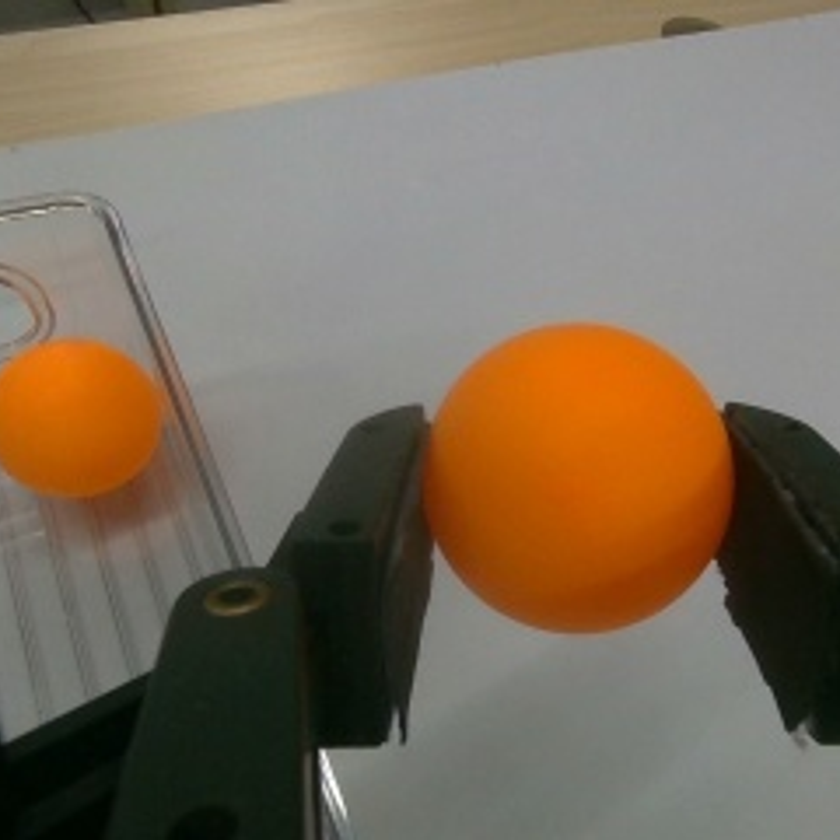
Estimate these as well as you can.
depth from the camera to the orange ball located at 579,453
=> 7.3 cm
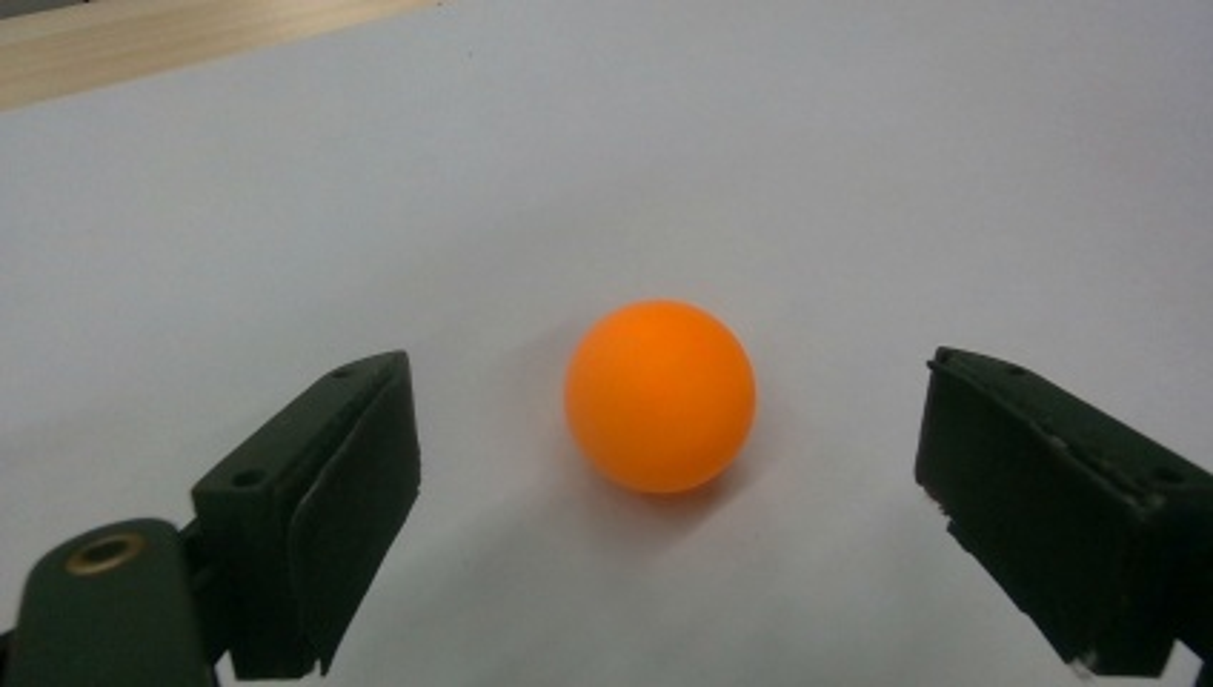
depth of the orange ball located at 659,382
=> 11.7 cm
